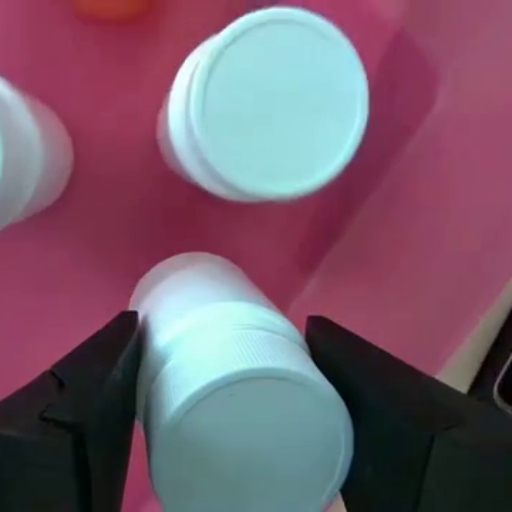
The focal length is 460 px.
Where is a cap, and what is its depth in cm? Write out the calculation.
Position in the image: (278, 115)
Opposite edges: (189, 103), (367, 103)
Size in pixels = 367 - 189 = 178 px
Real size ≈ 3.4 cm
Depth = focal length × real size / size in pixels = 460 × 3.4 / 178 = 8.8 cm
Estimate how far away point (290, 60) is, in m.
0.087
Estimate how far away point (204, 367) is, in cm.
7.4
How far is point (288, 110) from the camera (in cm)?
8.8
